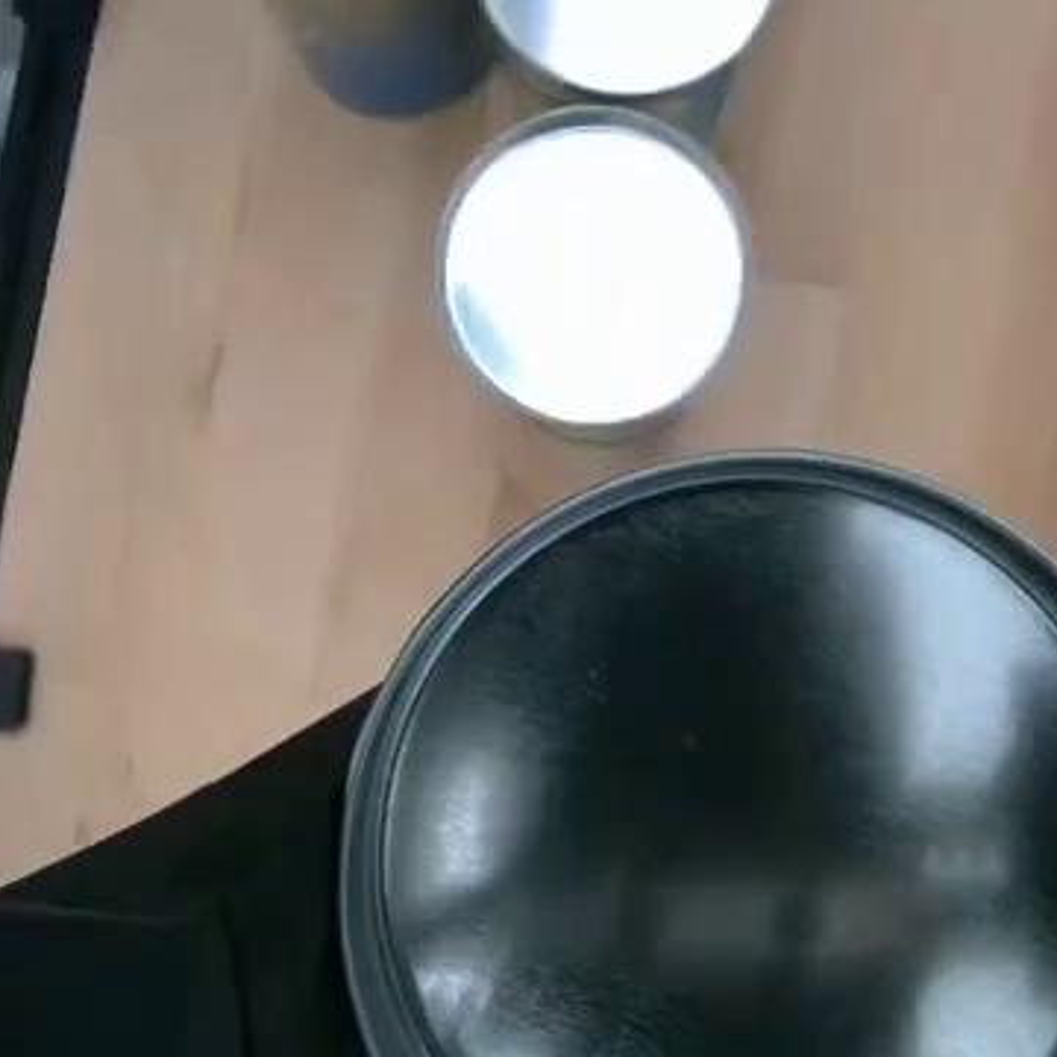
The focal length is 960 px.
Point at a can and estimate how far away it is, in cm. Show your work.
Pixel: (594, 230)
Endpoints: (493, 390), (693, 141)
Span in pixels = √((693 - 493)² + (390 - 141)²) = 319 px
Actual span ≈ 6.7 cm
Depth = focal length · actual span / span in pixels = 960 · 6.7 / 319 = 20.2 cm
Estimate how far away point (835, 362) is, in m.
0.30
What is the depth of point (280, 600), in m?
0.30
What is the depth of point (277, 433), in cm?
29.9
